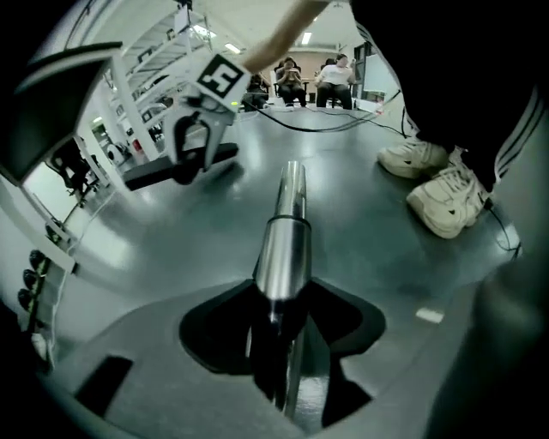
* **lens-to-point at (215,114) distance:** 6 inches.
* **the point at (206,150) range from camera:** 8 inches.
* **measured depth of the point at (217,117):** 7 inches.
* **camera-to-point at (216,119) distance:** 7 inches.
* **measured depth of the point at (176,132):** 6 inches.
